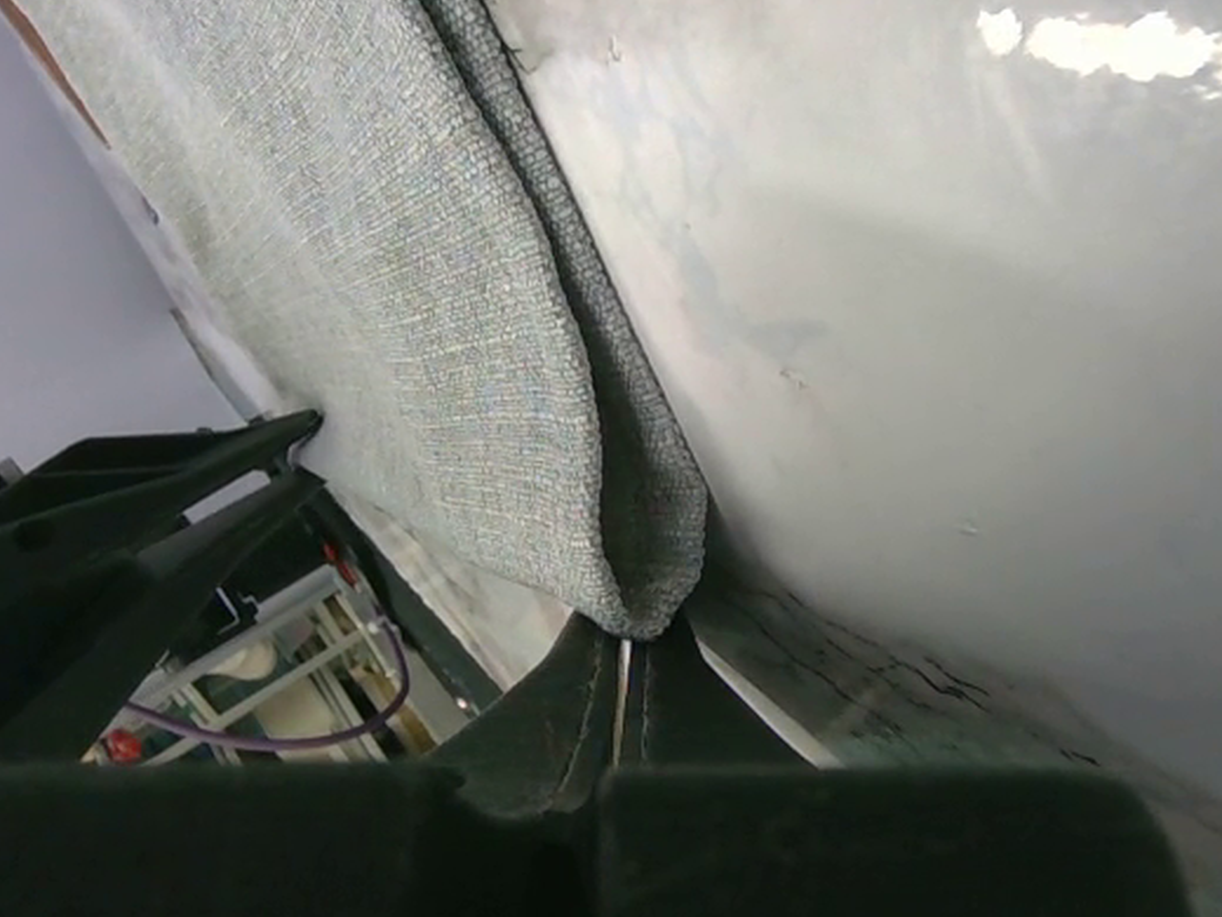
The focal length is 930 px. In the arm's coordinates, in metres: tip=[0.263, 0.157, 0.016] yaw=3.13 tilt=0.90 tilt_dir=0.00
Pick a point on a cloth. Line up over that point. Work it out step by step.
Cloth: at (316, 109)
Going straight down, the gripper lands at: (653, 590)
Gap right in the image ≈ -0.074 m
Gap up in the image ≈ 0.054 m
Image right, in the arm's axes = (cos(yaw), sin(yaw)) = (cos(3.13), sin(3.13)) = (-1.000, 0.012)
Image up, in the arm's axes = (-sin(yaw), cos(yaw)) = (-0.012, -1.000)
Move = gap right × image right + gap up × image up = -0.074 × (-1.000, 0.012) + 0.054 × (-0.012, -1.000) = (0.073, -0.055) m
New position = tip + move = (0.263, 0.157) + (0.073, -0.055) = (0.336, 0.102) m
Length of the move = √(0.073² + (-0.055)²) = 0.091 m
Lined up already (within 0.02 m)? 0.091 ≥ 0.02, so no
